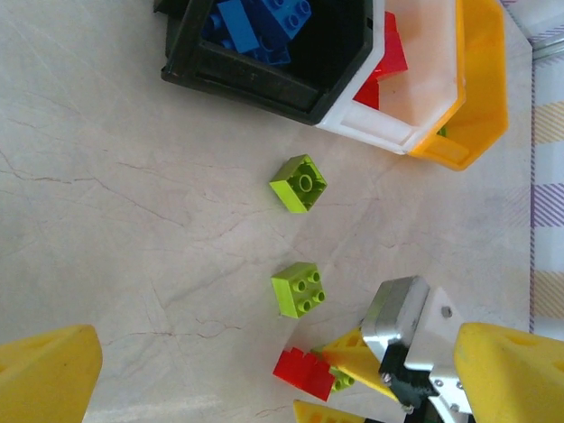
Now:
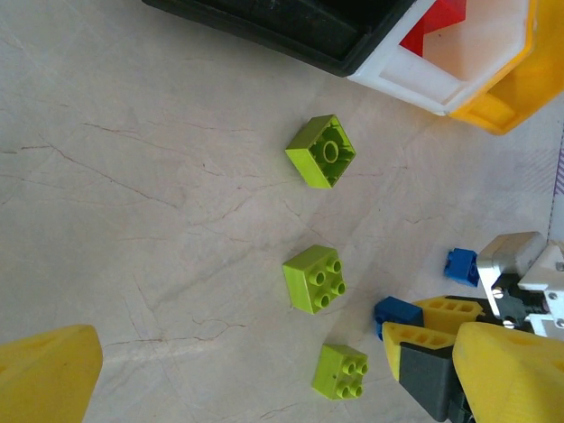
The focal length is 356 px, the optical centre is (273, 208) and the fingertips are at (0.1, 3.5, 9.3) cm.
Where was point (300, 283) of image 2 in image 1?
[285, 291]
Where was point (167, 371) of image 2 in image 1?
[175, 361]
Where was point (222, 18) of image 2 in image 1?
[217, 87]
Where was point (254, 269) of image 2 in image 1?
[246, 279]
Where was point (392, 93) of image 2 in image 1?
[355, 137]
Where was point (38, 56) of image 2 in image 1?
[89, 117]
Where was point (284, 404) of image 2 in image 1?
[277, 405]
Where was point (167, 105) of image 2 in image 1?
[177, 149]
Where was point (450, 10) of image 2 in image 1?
[394, 74]
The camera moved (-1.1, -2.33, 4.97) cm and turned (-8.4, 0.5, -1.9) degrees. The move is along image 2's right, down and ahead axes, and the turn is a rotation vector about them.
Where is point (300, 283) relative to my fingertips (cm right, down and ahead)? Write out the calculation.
Match in image 1: (285, 291)
Lens distortion: small
With the camera's turn undone = (285, 291) rotated by (8.4, -0.5, 1.9) degrees = (280, 238)
Parallax in y = 238 - 283 = -45 px
Pixels from centre = 238 - 208 = 30 px
Depth = (focal length * move down - pixels from centre * move ahead) / parallax = (356 * (-2.33) - 30 * 4.97) / (-45) = (-829.48 - 149.1) / (-45) = -978.58 / (-45) = 21.7 cm
Right of the camera = (x - centre x) * depth / focal length = (300 - 273) * 21.7 / 356 = 1.6 cm
Down from the camera = (y - centre y) * depth / focal length = (283 - 208) * 21.7 / 356 = 4.6 cm
Offset = (right, down, depth) - fingertips = (1.6, 4.6, 21.7) - (0.1, 3.5, 9.3) = (1.5, 1.1, 12.4) cm
Between the fingers? no
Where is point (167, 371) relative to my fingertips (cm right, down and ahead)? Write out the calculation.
Match in image 1: (175, 361)
Lens distortion: small
With the camera's turn undone = (175, 361) rotated by (8.4, -0.5, 1.9) degrees = (173, 300)
Parallax in y = 300 - 371 = -71 px
Pixels from centre = 300 - 208 = 92 px
Depth = (focal length * move down - pixels from centre * move ahead) / parallax = (356 * (-2.33) - 92 * 4.97) / (-71) = (-829.48 - 457.24) / (-71) = -1286.72 / (-71) = 18.1 cm
Right of the camera = (x - centre x) * depth / focal length = (167 - 273) * 18.1 / 356 = -5.4 cm
Down from the camera = (y - centre y) * depth / focal length = (371 - 208) * 18.1 / 356 = 8.3 cm
Offset = (right, down, depth) - fingertips = (-5.4, 8.3, 18.1) - (0.1, 3.5, 9.3) = (-5.5, 4.8, 8.8) cm
Between the fingers? no
